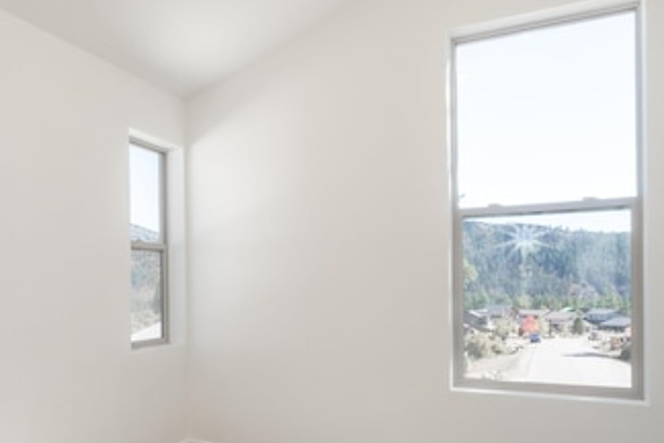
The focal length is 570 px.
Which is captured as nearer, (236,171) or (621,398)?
(621,398)

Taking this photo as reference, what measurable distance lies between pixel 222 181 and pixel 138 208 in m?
0.61

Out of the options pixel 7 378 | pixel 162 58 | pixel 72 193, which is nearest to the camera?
pixel 7 378

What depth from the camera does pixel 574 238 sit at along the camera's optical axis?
335 cm

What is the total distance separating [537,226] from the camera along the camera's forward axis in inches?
134

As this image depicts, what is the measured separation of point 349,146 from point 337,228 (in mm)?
506

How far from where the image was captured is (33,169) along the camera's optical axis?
8.91 ft

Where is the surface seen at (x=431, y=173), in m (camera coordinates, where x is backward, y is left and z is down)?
(-3.47, -0.53, -0.26)

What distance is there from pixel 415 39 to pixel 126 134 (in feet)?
5.90

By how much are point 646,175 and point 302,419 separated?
7.51 feet

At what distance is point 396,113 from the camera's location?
3579mm

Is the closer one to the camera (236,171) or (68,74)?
(68,74)

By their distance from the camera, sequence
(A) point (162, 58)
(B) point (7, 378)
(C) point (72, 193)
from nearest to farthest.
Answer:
(B) point (7, 378) → (C) point (72, 193) → (A) point (162, 58)

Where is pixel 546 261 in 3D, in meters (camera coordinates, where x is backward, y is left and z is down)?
(-3.39, -1.12, 0.24)

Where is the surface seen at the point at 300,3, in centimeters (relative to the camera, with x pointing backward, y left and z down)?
(-353, 22, -126)

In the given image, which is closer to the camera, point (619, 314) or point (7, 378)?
point (7, 378)

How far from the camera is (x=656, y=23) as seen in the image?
10.5ft

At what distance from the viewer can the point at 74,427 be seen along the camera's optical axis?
2.83m

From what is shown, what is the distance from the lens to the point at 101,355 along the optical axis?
3.09 m

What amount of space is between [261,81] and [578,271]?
222 cm

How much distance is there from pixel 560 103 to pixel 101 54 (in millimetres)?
2554

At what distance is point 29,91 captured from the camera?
2.74m

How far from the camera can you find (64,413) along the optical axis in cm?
277
